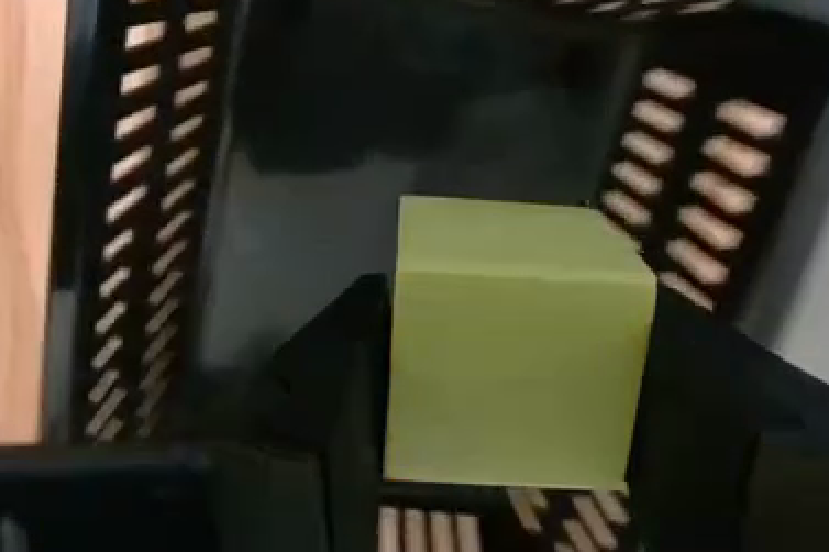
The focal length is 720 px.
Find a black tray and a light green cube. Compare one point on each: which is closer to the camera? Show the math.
Black tray: at (152, 108), depth ≈ 12.1 cm
Light green cube: at (513, 330), depth ≈ 8.4 cm
Compare the depths: 8.4 < 12.1
Answer: light green cube
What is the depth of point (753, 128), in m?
0.120
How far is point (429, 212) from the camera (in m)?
0.104
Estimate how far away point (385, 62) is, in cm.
15.1
